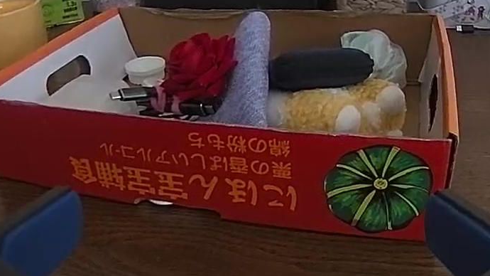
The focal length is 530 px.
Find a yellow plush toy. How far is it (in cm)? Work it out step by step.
Pixel: (369, 108)
Edge pixels: (268, 100), (405, 107)
Span in the image = √((405 − 268)² + (107 − 100)²) = 137 px
Real span ≈ 9.5 cm
Distance from the camera = focal length × real span ÷ span in the image = 530 × 9.5 ÷ 137 = 36.8 cm
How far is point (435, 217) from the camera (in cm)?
11.8
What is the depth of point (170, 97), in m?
0.39
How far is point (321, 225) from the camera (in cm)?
29.6
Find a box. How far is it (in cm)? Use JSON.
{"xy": [239, 172], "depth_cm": 29.6}
